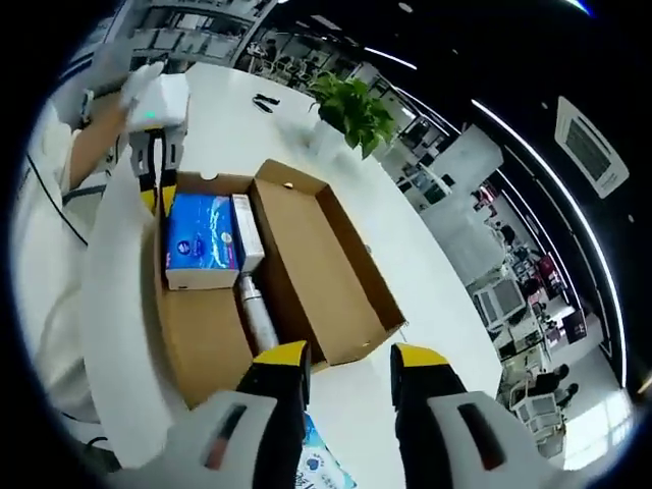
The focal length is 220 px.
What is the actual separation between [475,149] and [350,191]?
17.303 feet

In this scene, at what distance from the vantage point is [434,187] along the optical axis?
4068 millimetres

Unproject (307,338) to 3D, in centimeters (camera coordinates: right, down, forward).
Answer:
(-4.1, 10.2, 22.5)

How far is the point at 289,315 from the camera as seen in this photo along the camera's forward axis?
24.4cm

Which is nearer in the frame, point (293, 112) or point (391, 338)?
point (391, 338)

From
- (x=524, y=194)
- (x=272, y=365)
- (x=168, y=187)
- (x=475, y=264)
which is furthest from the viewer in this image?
(x=524, y=194)

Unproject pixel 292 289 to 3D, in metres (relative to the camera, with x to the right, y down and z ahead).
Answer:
(-0.058, 0.048, 0.241)

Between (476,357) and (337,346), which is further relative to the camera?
(476,357)

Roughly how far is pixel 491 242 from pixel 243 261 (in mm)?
1101

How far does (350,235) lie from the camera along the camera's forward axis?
1.249 feet

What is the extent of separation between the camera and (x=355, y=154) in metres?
1.074

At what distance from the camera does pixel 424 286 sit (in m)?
0.645

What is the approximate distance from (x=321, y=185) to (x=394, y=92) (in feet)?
19.311

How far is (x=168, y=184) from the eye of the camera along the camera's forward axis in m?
0.200

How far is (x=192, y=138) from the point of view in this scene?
0.395 metres

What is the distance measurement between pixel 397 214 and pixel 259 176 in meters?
0.680

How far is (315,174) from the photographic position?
2.125 ft

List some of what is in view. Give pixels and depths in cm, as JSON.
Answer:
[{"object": "white table", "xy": [234, 112], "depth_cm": 60.0}]
